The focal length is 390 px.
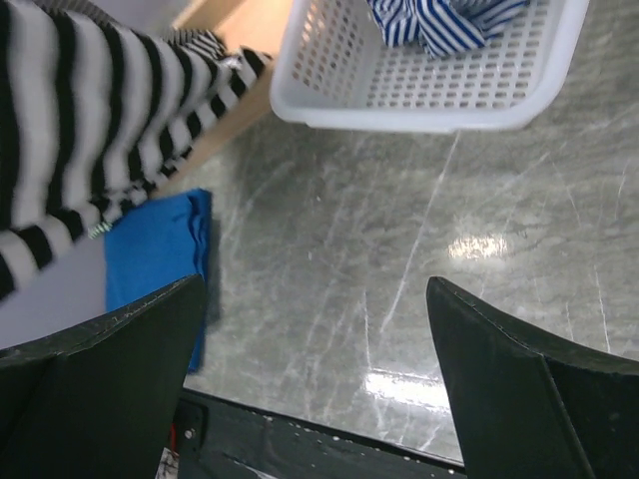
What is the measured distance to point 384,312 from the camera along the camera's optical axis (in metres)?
0.400

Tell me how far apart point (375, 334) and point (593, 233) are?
8.40 inches

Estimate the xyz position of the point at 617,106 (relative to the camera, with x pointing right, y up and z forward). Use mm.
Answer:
(231, 105, 309)

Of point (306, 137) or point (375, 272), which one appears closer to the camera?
point (375, 272)

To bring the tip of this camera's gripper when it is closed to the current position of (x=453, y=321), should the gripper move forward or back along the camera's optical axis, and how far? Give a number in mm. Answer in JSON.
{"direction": "back", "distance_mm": 32}

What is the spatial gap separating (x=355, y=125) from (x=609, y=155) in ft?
0.664

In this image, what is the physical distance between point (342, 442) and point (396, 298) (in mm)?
160

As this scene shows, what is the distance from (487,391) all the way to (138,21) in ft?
3.256

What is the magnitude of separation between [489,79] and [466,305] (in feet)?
1.072

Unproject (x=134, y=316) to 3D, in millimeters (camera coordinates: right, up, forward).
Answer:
(-50, -20, 100)

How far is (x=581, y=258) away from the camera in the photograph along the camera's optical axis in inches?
12.07

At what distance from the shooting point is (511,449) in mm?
81

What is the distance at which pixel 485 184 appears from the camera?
360mm

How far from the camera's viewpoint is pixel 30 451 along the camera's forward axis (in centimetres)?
6.7

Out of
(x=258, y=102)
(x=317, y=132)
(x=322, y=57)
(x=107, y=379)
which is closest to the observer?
(x=107, y=379)

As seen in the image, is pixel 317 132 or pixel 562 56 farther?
pixel 317 132

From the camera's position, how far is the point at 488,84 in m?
0.367

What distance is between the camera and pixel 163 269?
1.960ft

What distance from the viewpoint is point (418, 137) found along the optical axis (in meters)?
0.408

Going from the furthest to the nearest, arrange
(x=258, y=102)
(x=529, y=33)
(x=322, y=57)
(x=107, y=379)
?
(x=258, y=102), (x=322, y=57), (x=529, y=33), (x=107, y=379)

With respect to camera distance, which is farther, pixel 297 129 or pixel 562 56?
pixel 297 129

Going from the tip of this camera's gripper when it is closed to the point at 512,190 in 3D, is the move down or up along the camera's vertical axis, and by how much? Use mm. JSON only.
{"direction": "up", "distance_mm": 61}

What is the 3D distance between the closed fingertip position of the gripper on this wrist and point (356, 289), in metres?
0.280

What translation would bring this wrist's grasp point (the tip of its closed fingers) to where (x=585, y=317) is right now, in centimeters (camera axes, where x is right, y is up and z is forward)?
(20.4, -4.3, 15.0)

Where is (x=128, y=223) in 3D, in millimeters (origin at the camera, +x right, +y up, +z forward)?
(-343, 25, 671)

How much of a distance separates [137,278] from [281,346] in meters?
0.306

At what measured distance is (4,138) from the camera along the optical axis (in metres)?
0.296
